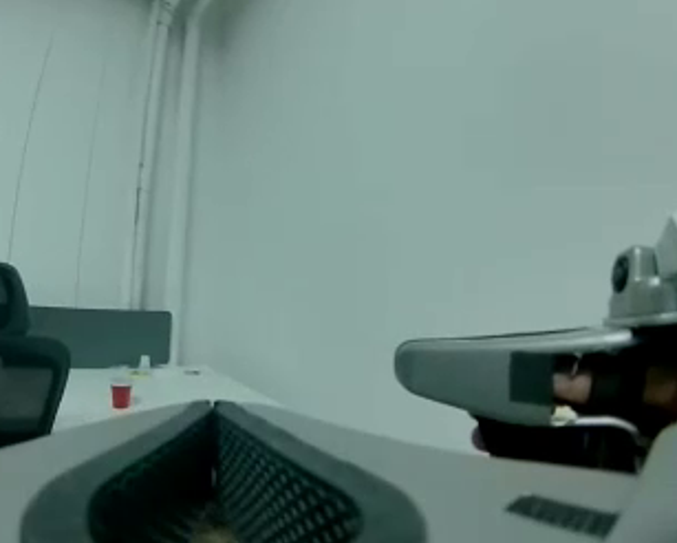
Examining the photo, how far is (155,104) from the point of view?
4.344 ft

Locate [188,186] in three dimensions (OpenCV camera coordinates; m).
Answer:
(-0.702, -0.413, 1.460)

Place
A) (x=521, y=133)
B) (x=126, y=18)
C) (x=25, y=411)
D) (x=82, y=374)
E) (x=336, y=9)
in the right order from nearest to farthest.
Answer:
(x=25, y=411) → (x=521, y=133) → (x=82, y=374) → (x=336, y=9) → (x=126, y=18)

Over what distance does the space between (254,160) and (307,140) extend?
1.090 ft

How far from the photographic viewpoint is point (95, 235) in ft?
3.809

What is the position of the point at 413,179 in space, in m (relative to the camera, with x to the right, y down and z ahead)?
(0.208, -0.241, 0.923)

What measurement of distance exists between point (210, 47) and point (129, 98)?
682mm

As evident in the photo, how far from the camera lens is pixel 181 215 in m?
1.404

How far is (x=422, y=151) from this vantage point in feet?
2.966

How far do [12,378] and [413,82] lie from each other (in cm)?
122.9

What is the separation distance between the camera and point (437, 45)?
85.5cm

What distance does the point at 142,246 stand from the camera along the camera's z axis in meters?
1.269

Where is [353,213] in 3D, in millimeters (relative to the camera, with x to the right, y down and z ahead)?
(51, -179, 1055)

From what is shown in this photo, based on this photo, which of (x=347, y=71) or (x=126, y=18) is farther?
(x=126, y=18)

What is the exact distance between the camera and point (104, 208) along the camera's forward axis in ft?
3.901

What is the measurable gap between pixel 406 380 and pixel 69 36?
1938mm

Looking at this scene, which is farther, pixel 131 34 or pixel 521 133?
pixel 131 34

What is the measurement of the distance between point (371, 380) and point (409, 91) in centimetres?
82.3

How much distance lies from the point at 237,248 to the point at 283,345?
514mm

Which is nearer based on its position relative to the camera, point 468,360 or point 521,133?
point 468,360

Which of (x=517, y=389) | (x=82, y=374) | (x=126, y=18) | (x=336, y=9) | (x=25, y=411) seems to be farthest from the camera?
(x=126, y=18)

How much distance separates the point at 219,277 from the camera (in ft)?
5.078

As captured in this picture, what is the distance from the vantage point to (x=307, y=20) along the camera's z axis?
119.5 centimetres
